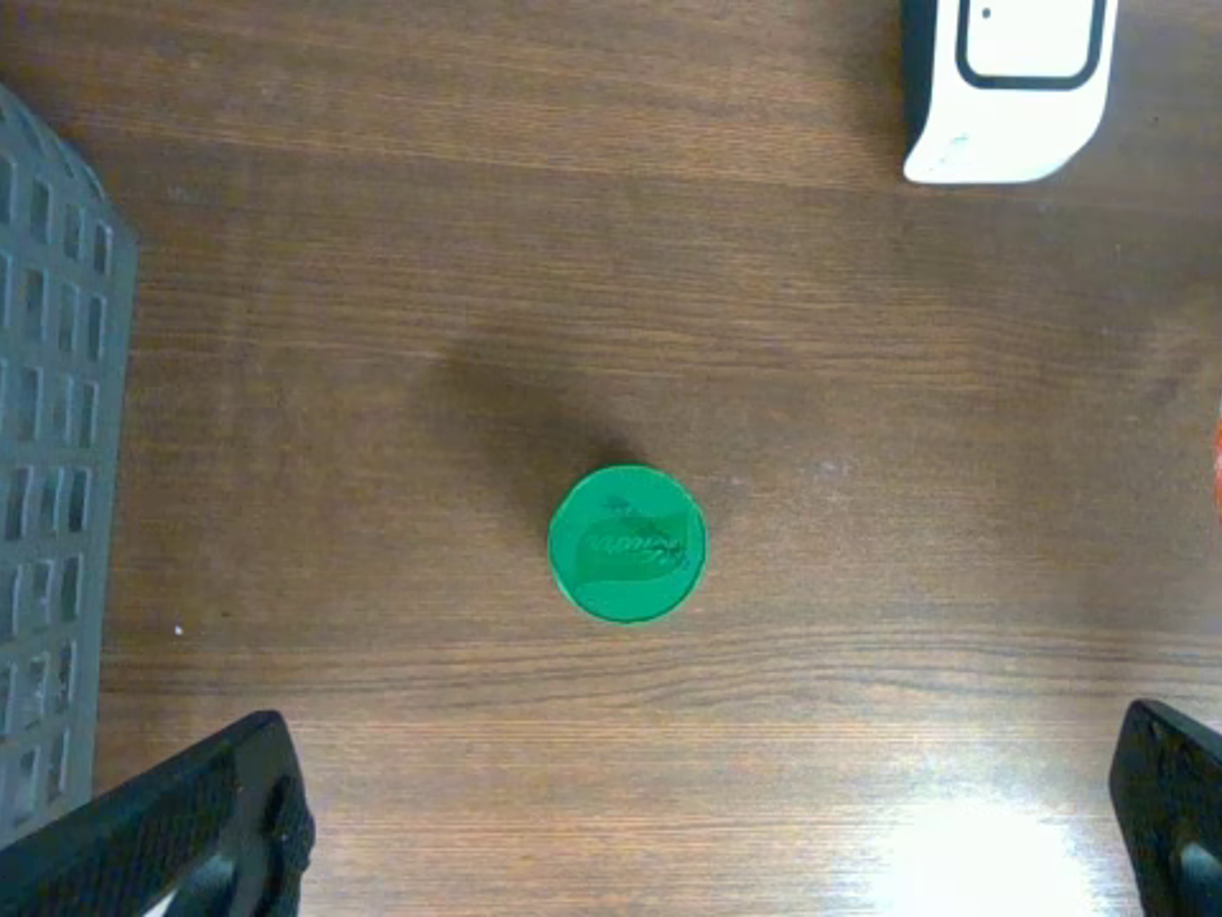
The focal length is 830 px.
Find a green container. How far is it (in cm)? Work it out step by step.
Pixel: (627, 538)
Opposite edges: (548, 545), (706, 545)
Size in pixels = 706 - 548 = 158 px
True size ~ 6.4 cm
Depth = focal length * true size / size in pixels = 830 * 6.4 / 158 = 33.6 cm
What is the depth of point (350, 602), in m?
0.402
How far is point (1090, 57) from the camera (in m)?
0.392
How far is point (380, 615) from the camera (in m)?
0.404
